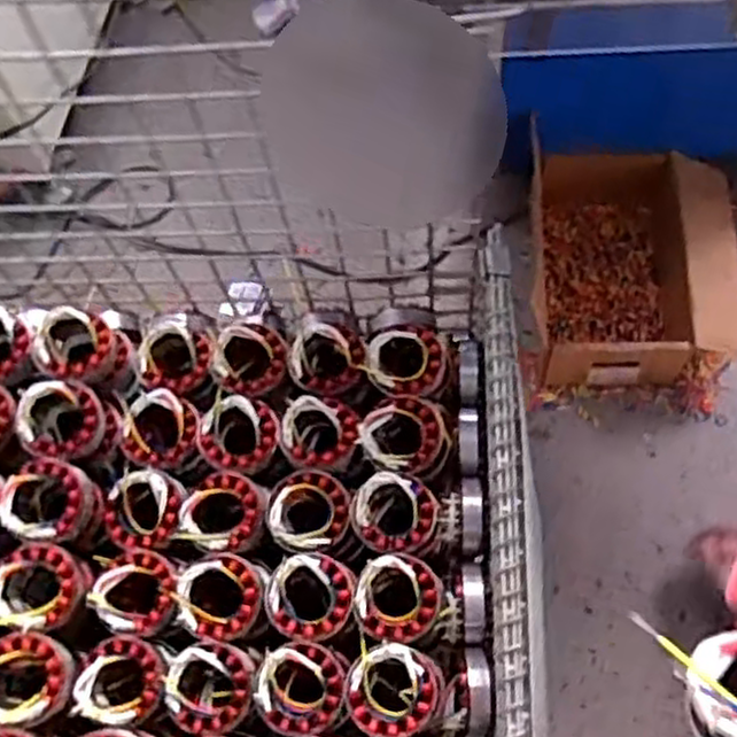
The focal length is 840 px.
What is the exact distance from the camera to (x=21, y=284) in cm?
102.8

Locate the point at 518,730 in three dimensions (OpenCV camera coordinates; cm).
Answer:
(13.3, 32.1, 71.4)

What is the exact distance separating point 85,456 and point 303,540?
9.99 inches

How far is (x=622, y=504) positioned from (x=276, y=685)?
682 mm

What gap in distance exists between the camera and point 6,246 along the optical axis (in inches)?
37.38

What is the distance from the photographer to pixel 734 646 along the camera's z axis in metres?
0.357

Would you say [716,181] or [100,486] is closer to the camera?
[100,486]

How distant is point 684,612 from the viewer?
1.198 metres

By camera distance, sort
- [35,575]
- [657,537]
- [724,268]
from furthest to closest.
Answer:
1. [724,268]
2. [657,537]
3. [35,575]

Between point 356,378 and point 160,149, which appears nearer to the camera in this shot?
point 160,149

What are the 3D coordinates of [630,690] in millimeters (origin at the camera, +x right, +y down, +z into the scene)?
(375, 462, 1154)

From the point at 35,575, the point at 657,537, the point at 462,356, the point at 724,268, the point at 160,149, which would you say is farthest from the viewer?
the point at 724,268

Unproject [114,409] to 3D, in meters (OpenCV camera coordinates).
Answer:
(-0.285, 0.049, 0.964)

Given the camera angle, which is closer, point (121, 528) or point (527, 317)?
point (121, 528)

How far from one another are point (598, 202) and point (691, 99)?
224mm

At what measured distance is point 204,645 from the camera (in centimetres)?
82.9

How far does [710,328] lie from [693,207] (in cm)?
21.4

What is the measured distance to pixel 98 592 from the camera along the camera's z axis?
858mm

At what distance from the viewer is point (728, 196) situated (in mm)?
1435

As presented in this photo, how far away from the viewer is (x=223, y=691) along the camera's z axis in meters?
0.824

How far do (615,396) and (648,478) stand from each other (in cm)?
14.2

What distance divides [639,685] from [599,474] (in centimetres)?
32.3

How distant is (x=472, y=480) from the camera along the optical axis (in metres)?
0.931
